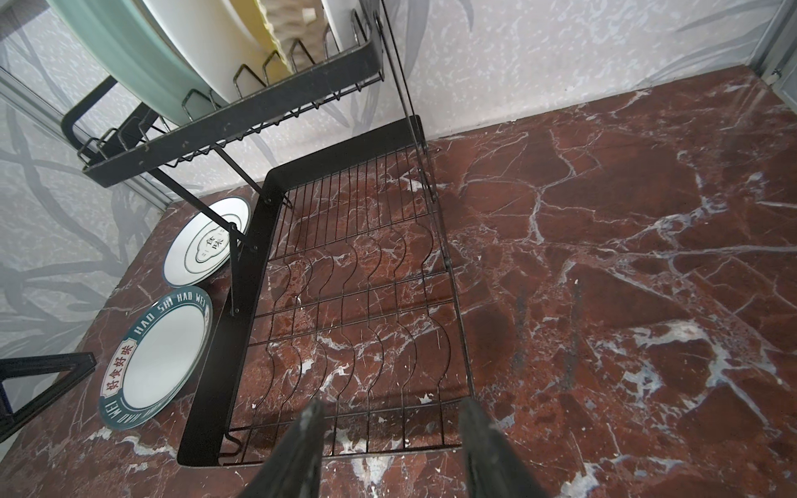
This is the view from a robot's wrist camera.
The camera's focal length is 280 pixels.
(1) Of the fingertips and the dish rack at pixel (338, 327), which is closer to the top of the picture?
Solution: The dish rack at pixel (338, 327)
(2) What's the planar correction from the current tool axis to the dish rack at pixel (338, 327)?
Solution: Left by 6.9 cm, down by 15.9 cm
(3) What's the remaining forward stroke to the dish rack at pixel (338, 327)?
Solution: 22.3 cm
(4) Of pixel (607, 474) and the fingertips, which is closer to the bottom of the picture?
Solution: Pixel (607, 474)
